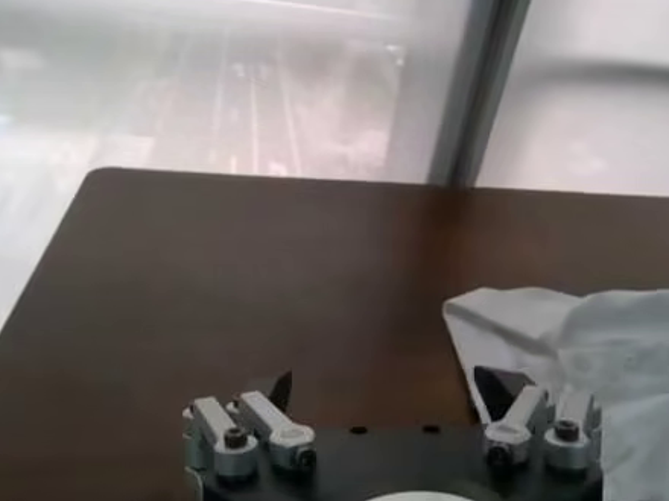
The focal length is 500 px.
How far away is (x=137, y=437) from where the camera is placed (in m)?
0.347

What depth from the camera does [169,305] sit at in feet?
1.467

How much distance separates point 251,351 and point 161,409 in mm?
80

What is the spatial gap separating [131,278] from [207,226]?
0.334 ft

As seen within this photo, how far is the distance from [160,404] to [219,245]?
19.1cm

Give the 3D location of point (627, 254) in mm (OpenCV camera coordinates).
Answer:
(340, 4, 560)

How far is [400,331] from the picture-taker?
0.440m

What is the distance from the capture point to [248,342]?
0.419 meters

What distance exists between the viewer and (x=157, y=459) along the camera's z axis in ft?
1.100

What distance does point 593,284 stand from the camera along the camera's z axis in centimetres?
50.7

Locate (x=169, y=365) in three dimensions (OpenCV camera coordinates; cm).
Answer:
(-12.8, 9.0, 39.7)

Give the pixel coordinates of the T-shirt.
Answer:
(622,360)

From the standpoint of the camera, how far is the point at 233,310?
0.447m

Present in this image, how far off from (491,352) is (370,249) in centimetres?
17.3

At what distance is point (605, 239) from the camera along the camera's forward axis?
1.912 feet
